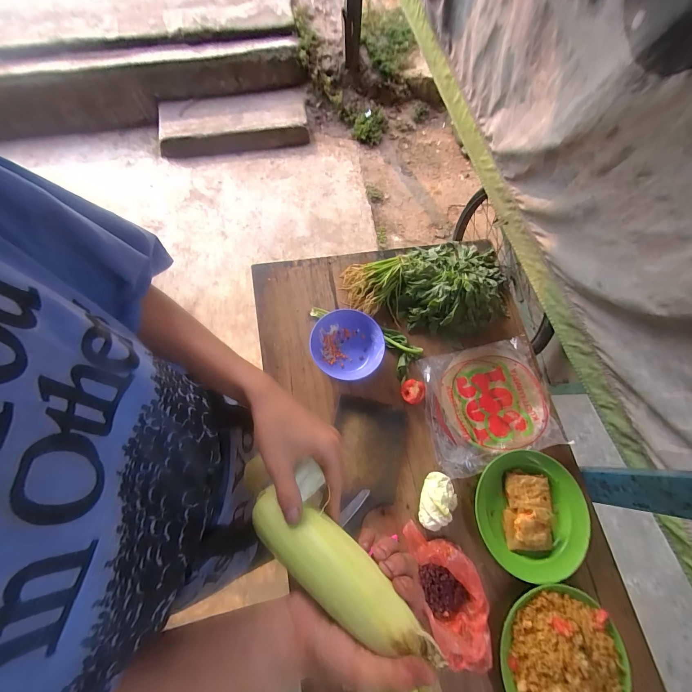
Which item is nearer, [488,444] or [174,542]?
[174,542]

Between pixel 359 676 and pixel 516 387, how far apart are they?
60.8cm

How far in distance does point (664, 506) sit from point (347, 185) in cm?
196.0

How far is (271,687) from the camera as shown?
10.01 inches

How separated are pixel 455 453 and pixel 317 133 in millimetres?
2132

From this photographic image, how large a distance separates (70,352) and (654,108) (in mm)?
1061

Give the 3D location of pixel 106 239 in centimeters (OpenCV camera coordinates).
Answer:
(-20.3, -9.0, 27.0)

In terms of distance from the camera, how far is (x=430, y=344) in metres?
0.706

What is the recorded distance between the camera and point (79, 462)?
0.192 metres

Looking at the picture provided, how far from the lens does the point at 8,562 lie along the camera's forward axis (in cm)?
15.3

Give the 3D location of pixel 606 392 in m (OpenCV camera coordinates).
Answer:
(0.748, 0.133, 0.917)

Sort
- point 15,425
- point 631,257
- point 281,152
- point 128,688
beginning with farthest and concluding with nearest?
point 281,152 → point 631,257 → point 128,688 → point 15,425

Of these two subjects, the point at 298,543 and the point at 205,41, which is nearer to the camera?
the point at 298,543

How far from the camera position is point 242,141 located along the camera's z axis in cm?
208.2

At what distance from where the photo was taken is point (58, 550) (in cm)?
17.1

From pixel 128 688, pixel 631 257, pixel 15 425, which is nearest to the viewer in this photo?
pixel 15 425

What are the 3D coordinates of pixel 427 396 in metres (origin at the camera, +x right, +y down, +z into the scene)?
(0.169, 0.105, 0.658)

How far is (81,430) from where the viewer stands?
19.6cm

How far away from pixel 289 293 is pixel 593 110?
0.839m

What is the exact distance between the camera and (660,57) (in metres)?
0.618

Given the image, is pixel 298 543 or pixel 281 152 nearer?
pixel 298 543

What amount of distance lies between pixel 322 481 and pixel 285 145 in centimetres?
227.0

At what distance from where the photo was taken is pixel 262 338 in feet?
2.178
